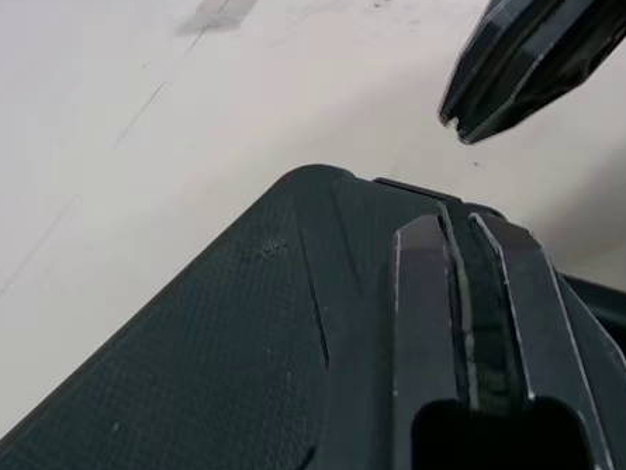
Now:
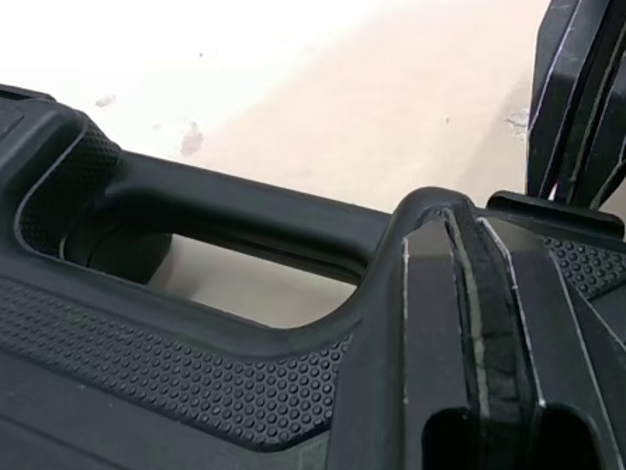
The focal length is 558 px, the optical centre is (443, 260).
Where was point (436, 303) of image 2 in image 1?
on the gripper
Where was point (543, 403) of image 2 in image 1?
on the gripper
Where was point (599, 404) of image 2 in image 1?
on the gripper
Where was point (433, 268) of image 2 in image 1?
on the gripper
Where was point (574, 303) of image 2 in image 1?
on the gripper
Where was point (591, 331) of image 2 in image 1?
on the gripper
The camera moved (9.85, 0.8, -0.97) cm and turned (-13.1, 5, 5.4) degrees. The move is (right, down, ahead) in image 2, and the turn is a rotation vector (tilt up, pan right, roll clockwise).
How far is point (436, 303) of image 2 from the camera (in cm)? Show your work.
Same point in image 1: it moves with the camera, so can't triangulate
Depth ≈ 7.0 cm
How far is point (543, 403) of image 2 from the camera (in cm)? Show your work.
Same point in image 1: it moves with the camera, so can't triangulate
Depth ≈ 5.8 cm
